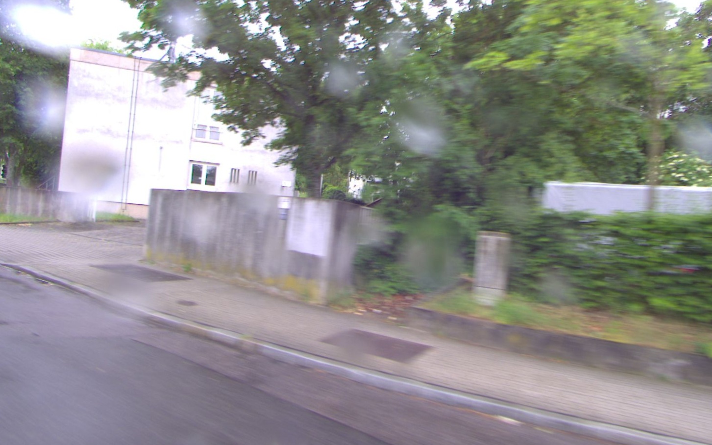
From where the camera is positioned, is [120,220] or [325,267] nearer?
[325,267]

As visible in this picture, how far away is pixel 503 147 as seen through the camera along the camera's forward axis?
12.0m

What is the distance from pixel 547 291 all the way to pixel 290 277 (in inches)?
177

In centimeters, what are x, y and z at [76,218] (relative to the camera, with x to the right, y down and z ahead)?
(-1133, -15, 2045)

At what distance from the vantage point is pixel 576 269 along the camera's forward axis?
23.9 feet

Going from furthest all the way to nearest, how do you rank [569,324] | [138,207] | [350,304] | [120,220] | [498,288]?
[138,207], [120,220], [350,304], [498,288], [569,324]

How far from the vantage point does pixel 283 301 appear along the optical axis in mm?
8696

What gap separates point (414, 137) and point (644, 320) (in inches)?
234

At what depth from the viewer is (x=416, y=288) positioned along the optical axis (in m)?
8.86

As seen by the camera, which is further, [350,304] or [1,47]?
[1,47]

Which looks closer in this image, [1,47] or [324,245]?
[324,245]

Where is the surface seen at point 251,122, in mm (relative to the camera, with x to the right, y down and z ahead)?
(-3086, -2853, 14709)

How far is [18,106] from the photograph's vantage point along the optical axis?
27077 mm

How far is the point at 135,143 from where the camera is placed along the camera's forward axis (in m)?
28.3

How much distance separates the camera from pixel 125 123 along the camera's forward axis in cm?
2828

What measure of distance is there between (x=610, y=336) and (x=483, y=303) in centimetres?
179

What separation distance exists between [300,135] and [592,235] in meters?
8.77

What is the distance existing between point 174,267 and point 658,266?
381 inches

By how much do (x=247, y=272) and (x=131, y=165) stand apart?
2165 centimetres

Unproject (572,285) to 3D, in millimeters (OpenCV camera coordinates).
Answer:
(3370, 946, 7317)

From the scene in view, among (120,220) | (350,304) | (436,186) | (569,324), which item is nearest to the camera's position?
(569,324)

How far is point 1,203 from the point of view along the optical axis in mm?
21131

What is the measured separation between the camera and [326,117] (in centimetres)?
1084
